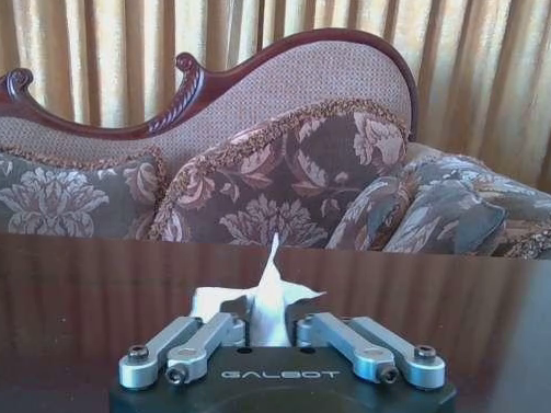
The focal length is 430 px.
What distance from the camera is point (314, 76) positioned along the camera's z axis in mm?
1415

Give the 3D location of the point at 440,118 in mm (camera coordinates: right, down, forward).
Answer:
(797, -424, 2131)

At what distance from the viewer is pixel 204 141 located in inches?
56.43

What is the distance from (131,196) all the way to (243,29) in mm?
1023

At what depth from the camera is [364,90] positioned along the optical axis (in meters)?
1.418

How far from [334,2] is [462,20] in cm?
59.0

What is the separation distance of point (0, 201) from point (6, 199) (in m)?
0.015

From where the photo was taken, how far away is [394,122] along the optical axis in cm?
129.4

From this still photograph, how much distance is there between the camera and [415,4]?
6.420ft

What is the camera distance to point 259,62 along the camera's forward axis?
1.458m

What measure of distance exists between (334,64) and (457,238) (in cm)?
86.8

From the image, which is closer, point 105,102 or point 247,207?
point 247,207

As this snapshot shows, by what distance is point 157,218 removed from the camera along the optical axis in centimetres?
127.7

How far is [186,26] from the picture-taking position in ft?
6.077

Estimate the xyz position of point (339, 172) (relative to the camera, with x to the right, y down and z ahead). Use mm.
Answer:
(182, -98, 1255)

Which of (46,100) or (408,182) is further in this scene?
(46,100)

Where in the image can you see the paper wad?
(261,301)

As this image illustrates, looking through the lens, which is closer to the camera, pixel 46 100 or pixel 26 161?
pixel 26 161
